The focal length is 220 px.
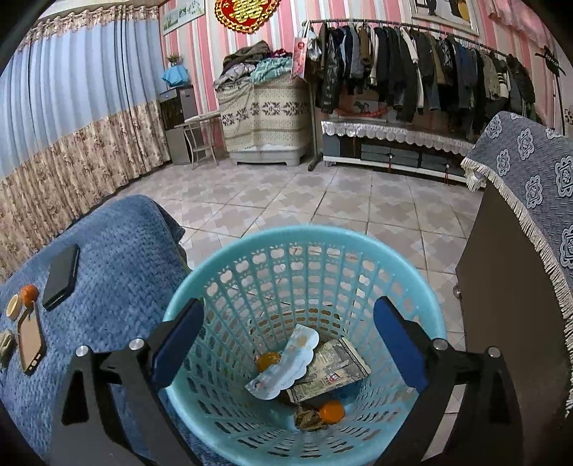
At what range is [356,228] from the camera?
3.622ft

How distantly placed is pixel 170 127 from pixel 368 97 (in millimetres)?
2353

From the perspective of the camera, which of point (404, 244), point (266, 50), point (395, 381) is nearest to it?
point (395, 381)

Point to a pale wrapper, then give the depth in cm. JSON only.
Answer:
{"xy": [287, 362], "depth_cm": 30.9}

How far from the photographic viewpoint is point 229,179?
1.83m

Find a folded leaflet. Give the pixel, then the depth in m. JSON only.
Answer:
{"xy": [333, 369], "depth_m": 0.286}

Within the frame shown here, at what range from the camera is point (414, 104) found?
1.18 m

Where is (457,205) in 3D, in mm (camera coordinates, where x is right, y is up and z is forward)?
(1200, 207, 1221)

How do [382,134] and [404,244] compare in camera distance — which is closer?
[404,244]

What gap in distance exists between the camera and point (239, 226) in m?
1.22

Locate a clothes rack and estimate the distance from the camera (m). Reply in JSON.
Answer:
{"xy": [412, 65], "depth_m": 1.002}

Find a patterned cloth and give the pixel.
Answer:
(546,197)

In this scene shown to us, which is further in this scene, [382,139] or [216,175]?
[216,175]

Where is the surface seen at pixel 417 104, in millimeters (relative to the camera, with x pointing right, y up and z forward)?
(921, 934, 1172)

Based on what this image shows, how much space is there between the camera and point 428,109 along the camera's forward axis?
3.822 feet

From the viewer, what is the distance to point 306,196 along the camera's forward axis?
144.0 cm

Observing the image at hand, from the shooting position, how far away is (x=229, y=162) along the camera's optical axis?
227.0cm

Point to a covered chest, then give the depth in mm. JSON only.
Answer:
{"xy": [265, 122], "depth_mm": 1745}

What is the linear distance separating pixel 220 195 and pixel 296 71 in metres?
1.14

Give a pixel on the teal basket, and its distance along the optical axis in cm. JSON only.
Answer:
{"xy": [304, 237], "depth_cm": 26.7}

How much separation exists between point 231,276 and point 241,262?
23mm

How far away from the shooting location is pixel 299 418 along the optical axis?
244 millimetres

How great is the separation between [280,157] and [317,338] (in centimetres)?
182.9
